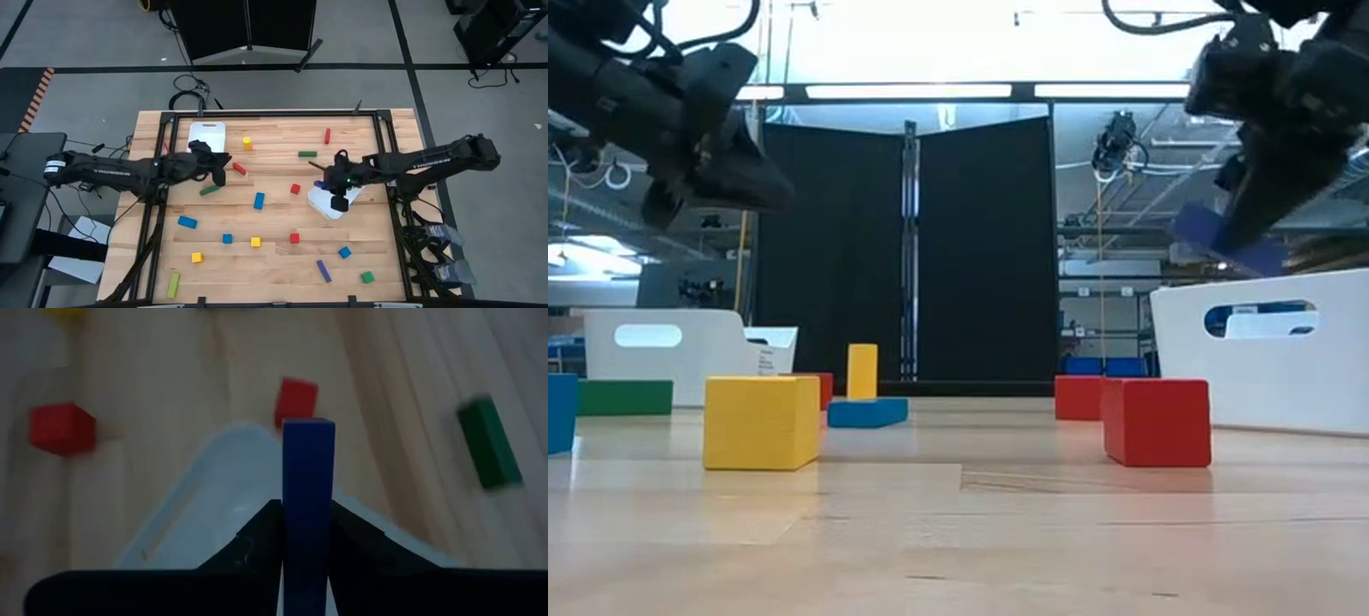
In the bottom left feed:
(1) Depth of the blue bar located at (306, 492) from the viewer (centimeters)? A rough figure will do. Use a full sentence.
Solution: The estimated depth of the blue bar located at (306, 492) from the camera is 8 cm.
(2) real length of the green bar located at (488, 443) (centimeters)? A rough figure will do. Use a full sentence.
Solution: The true length of the green bar located at (488, 443), not its pixel size, is 7 cm.
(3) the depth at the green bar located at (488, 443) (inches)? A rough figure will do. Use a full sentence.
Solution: Measured from the camera, the green bar located at (488, 443) is 8 in away.
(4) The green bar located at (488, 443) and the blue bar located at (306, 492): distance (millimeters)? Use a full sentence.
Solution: Taking depth into account, the green bar located at (488, 443) and the blue bar located at (306, 492) are 202 mm apart.
